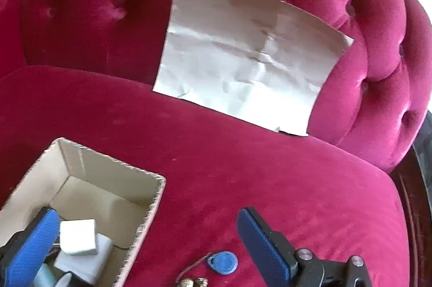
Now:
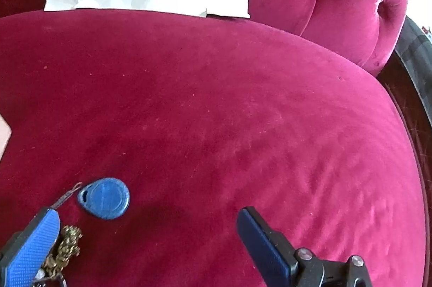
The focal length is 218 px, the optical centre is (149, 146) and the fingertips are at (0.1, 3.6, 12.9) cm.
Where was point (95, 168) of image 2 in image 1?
[217, 244]
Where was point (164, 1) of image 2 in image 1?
[251, 113]
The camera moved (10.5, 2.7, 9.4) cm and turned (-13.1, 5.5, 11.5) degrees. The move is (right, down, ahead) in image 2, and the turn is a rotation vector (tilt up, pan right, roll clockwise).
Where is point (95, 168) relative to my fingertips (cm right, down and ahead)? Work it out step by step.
Match in image 1: (217, 244)
Lens distortion: too large to triangulate
Depth by eye ≈ 14.4 cm
Right of the camera = (x − centre x) × depth ÷ focal length = (95 − 149) × 14.4 ÷ 218 = -3.6 cm
Down from the camera = (y − centre y) × depth ÷ focal length = (168 − 146) × 14.4 ÷ 218 = 1.5 cm
From the fingertips = (right, down, depth) − fingertips = (-3.6, 1.5, 14.4) − (0.1, 3.6, 12.9) = (-3.7, -2.1, 1.5) cm
Would the fingertips close on that exact spot? no
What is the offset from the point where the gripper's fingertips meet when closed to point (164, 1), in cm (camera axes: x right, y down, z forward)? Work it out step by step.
Match in image 1: (251, 113)
Lens distortion: too large to triangulate
Depth by eye ≈ 25.0 cm
Right of the camera ≈ 2.0 cm
Down from the camera ≈ -19.8 cm
From the fingertips = (right, down, depth) − fingertips = (2.0, -19.8, 25.0) − (0.1, 3.6, 12.9) = (1.9, -23.4, 12.1) cm
Would the fingertips close on that exact spot? no
